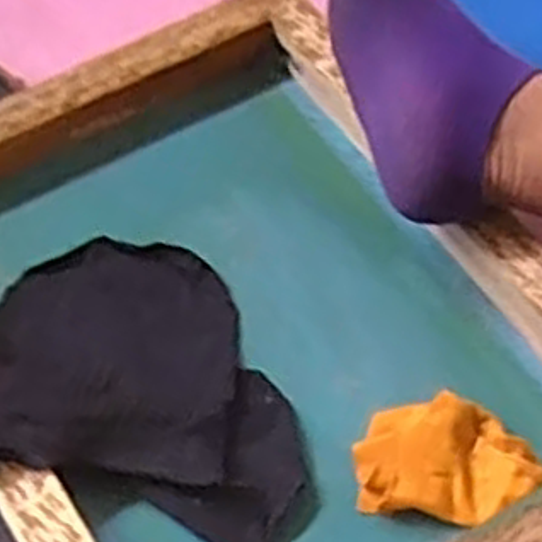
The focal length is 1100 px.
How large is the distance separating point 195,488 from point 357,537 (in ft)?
0.33

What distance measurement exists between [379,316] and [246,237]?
10.5 centimetres

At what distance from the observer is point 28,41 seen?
0.89m

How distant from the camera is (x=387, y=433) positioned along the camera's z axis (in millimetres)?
667

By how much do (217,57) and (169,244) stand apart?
0.514ft

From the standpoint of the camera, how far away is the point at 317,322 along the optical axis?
727mm

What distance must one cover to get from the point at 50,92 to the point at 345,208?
22.3 cm

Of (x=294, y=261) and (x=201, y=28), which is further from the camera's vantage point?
(x=201, y=28)

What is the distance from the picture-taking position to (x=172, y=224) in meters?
0.75

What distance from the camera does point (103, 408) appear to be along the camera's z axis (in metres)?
0.65

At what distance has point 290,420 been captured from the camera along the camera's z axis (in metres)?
0.69

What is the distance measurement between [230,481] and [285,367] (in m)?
0.10

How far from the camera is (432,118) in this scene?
700 mm

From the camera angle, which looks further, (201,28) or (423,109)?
(201,28)

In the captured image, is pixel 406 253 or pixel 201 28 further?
pixel 201 28

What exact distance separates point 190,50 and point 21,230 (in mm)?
182

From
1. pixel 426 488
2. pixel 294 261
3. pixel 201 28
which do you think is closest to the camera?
pixel 426 488

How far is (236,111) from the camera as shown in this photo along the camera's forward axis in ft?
2.71

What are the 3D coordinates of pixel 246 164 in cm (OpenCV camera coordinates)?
(-1.8, -7.4, 78.9)

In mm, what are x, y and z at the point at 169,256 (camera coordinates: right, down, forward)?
(-68, -9, 743)

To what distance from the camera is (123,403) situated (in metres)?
0.66

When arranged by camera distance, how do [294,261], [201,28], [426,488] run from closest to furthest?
[426,488] → [294,261] → [201,28]

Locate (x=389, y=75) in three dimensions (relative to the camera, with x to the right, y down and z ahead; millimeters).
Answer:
(73, -119, 701)
